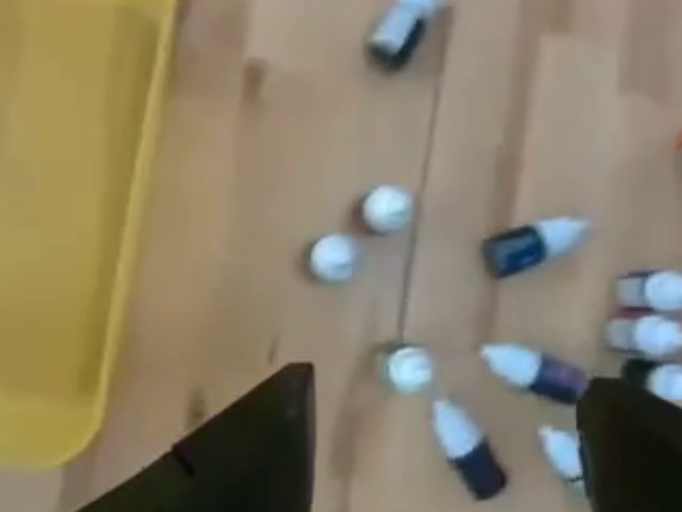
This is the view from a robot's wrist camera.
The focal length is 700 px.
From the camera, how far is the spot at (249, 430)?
0.080 meters

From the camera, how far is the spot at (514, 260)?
0.305 meters

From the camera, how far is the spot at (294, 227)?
0.309 meters

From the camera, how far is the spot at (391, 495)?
0.310 meters

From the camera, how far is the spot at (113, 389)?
0.296 meters

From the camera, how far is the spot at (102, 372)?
0.267 meters

